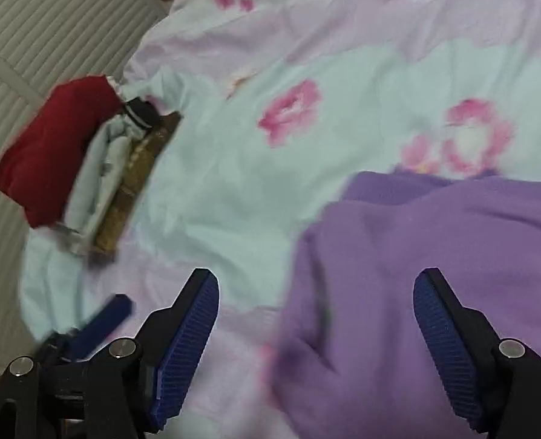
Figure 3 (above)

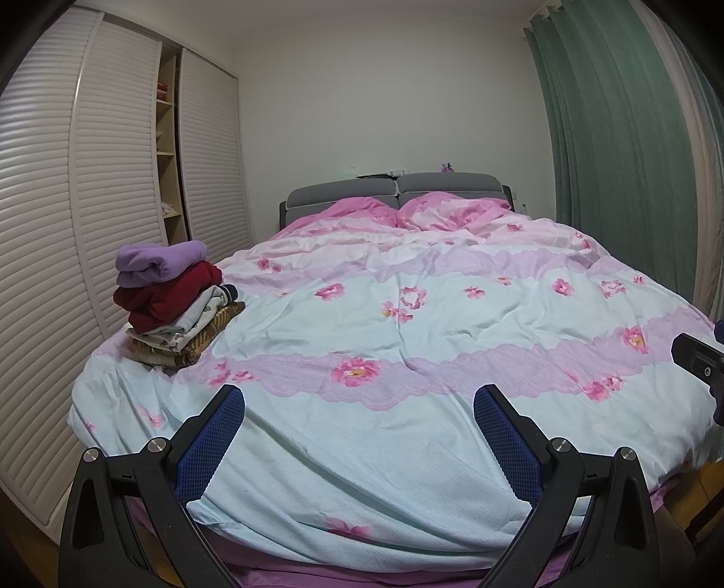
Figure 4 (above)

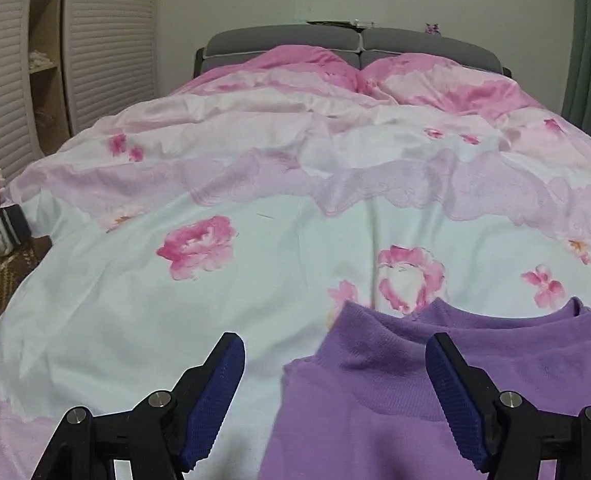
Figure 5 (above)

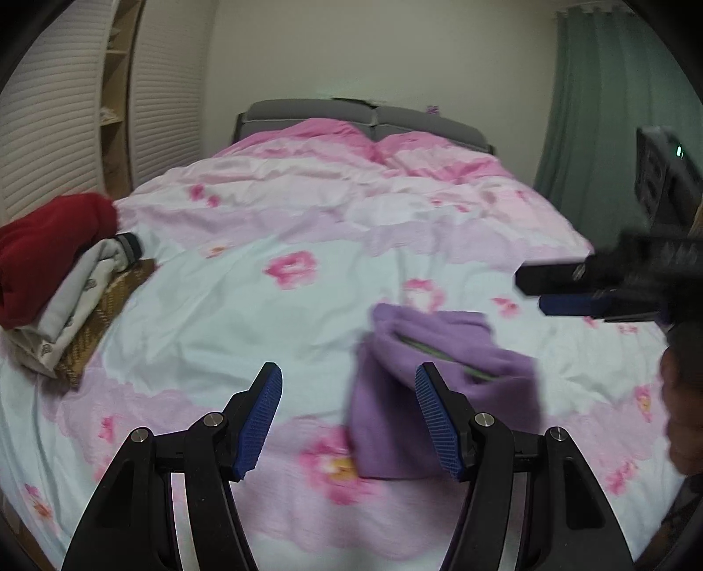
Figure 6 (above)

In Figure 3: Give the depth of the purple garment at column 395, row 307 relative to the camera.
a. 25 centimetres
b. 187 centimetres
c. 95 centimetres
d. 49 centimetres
a. 25 centimetres
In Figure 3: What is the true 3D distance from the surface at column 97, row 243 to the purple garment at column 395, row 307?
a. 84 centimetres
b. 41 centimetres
b. 41 centimetres
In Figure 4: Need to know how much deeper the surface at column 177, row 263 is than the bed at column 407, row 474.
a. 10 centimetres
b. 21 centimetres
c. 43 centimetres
b. 21 centimetres
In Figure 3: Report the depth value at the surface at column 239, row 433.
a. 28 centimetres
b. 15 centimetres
a. 28 centimetres
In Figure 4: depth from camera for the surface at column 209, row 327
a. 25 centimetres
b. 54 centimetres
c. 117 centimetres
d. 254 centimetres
b. 54 centimetres
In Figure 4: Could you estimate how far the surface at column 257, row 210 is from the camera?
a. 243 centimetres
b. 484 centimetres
a. 243 centimetres
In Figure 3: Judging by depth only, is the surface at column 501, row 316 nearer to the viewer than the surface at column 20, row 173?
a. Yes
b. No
a. Yes
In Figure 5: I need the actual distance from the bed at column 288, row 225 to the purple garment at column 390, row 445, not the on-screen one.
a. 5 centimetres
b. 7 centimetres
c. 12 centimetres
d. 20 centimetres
d. 20 centimetres
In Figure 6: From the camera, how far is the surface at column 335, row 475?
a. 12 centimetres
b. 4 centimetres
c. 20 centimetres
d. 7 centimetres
c. 20 centimetres
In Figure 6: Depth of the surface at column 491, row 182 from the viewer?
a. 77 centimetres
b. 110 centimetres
a. 77 centimetres
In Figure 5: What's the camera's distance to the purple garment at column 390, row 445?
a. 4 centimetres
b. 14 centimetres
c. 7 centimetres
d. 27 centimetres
b. 14 centimetres
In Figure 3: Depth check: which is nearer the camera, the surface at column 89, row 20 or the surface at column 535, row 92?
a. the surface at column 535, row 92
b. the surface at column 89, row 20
a. the surface at column 535, row 92
